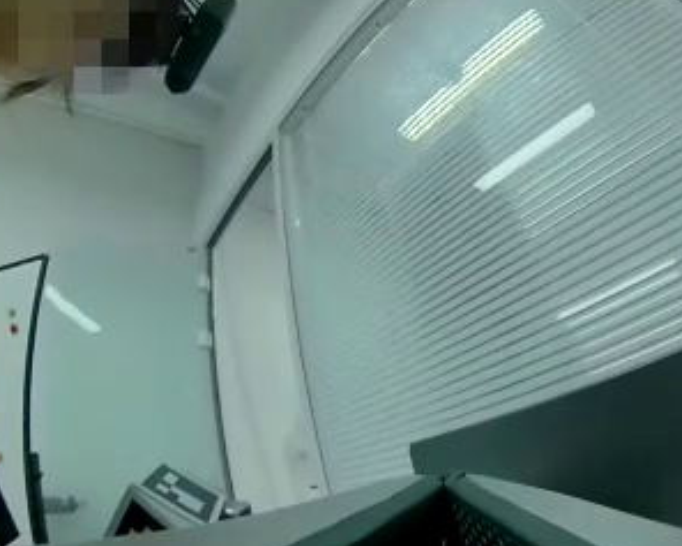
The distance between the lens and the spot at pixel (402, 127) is 0.88 m.
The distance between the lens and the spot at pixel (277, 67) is 1.74 m.
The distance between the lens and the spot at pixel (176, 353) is 1.75 m.
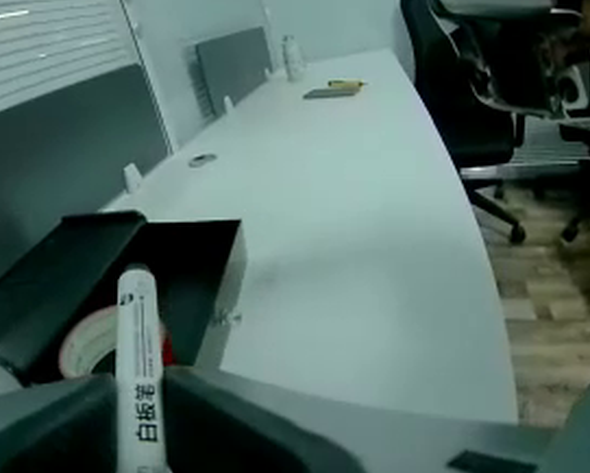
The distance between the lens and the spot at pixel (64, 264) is 0.29 m.
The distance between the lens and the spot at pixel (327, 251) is 0.39 m.
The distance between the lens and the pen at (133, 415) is 0.09 m.
